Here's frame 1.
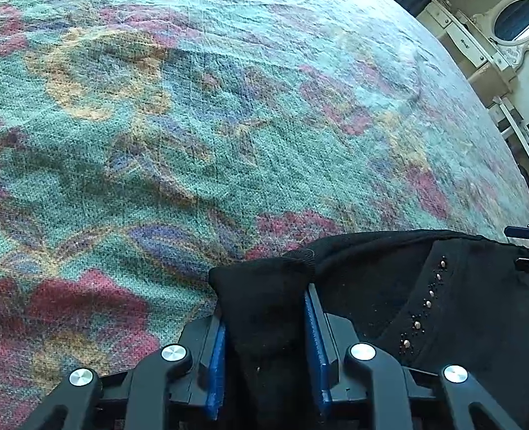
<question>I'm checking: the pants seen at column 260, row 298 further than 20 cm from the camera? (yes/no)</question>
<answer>no</answer>
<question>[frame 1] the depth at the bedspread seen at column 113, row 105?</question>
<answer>11.3 cm</answer>
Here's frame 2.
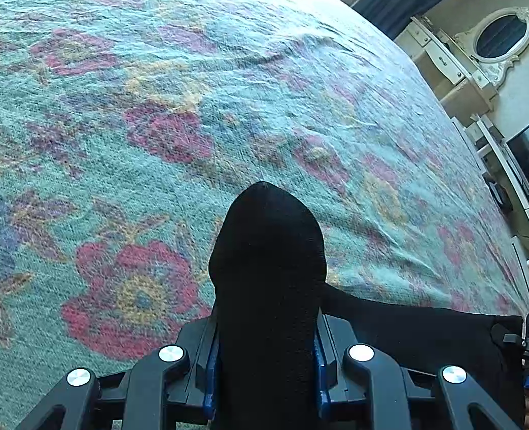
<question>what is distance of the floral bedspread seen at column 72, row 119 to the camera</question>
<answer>16.4 cm</answer>
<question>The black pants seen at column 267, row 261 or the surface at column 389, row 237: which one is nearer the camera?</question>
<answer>the black pants seen at column 267, row 261</answer>
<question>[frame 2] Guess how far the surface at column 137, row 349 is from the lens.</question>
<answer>12.7 cm</answer>
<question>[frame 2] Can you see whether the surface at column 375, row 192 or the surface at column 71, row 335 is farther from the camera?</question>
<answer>the surface at column 375, row 192</answer>
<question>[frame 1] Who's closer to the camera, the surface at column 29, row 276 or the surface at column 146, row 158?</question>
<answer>the surface at column 29, row 276</answer>
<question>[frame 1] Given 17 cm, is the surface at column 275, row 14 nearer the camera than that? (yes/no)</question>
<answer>no</answer>
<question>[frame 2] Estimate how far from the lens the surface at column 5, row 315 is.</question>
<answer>9.7 cm</answer>
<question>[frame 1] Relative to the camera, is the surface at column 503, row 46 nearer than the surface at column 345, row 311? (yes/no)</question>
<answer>no</answer>
